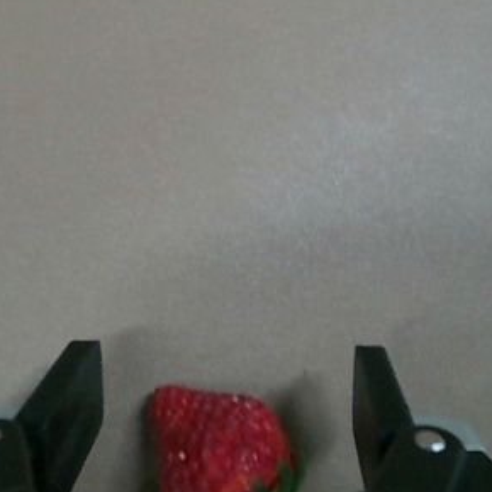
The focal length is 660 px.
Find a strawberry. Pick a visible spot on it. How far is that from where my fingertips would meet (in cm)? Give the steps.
Where the fingertips would meet: pixel (227, 400), depth ≈ 16.4 cm
Strawberry: pixel (226, 462), depth ≈ 14.3 cm
Ahead = object depth - fingertip depth = 14.3 - 16.4 = -2.1 cm
Right of the fingertips ≈ 0.1 cm
Down from the fingertips ≈ 0.6 cm
Straight-line distance = √(ahead² + right² + down²) = √((-2.1)² + 0.1² + 0.6²) = 2.2 cm
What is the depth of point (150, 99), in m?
0.186
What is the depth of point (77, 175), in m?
0.175
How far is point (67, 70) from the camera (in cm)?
18.3
